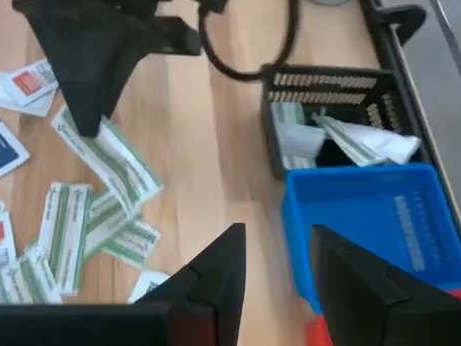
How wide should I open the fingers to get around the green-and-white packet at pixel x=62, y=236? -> 3.4 centimeters
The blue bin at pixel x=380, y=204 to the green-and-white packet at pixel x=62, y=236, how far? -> 30.2 centimeters
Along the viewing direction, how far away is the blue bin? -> 34.4 centimeters
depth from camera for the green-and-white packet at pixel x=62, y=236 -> 25.9 centimeters
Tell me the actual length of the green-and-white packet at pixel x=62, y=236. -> 7.7 centimeters
